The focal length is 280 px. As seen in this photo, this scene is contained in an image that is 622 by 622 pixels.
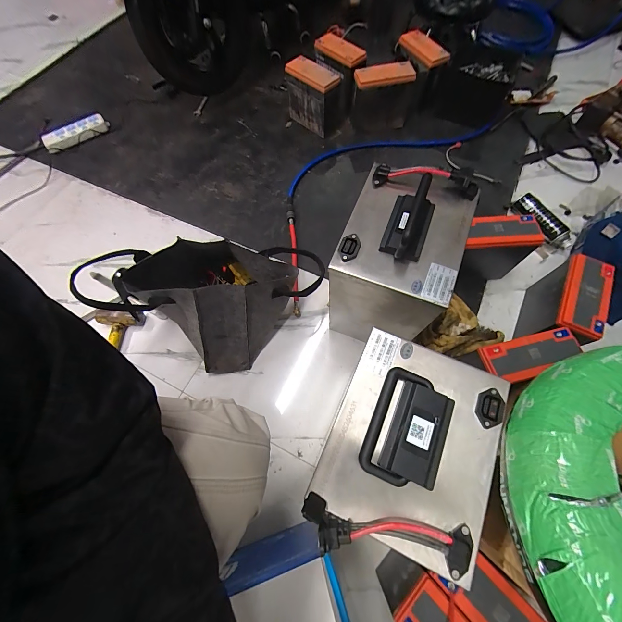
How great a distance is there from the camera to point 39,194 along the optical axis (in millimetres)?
936

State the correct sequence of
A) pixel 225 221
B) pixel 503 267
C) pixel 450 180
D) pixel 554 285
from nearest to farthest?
1. pixel 450 180
2. pixel 554 285
3. pixel 503 267
4. pixel 225 221

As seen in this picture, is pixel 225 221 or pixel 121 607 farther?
pixel 225 221

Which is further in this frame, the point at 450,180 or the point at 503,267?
the point at 503,267

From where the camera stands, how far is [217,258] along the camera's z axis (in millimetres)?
748

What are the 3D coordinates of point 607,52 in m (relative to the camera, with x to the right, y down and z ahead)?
(1.185, -1.031, 1.125)

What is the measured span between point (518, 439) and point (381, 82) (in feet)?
3.263

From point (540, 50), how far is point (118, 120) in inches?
64.67

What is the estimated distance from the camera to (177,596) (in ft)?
0.652

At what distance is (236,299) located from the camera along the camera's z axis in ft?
1.956

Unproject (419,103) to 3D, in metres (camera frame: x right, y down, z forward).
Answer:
(0.365, -0.699, 0.950)

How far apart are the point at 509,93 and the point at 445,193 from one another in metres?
0.833

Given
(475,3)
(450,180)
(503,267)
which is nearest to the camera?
(450,180)

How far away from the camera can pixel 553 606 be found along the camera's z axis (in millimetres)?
230

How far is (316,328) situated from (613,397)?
540 mm

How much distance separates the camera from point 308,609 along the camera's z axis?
0.358m

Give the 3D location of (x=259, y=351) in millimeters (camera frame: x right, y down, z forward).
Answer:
(-130, 103, 713)

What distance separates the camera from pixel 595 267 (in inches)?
23.17

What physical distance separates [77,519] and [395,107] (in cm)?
119.2

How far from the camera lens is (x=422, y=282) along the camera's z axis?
1.379 ft

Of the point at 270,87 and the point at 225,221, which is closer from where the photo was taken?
the point at 225,221

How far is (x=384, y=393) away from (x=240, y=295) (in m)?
0.367

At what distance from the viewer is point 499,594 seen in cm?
39.6
